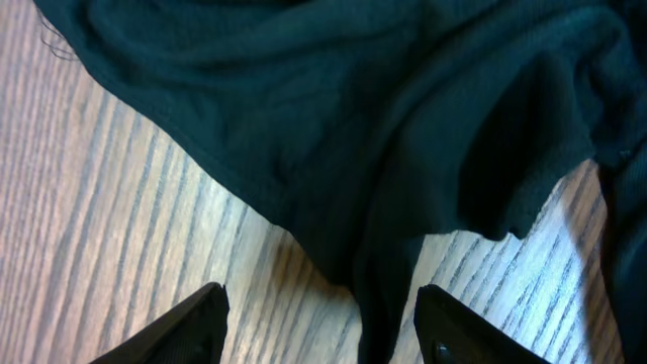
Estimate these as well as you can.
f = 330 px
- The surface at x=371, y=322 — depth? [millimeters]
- 127 mm
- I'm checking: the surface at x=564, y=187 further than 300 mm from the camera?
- no
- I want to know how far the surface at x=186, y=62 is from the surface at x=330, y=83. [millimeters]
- 56 mm
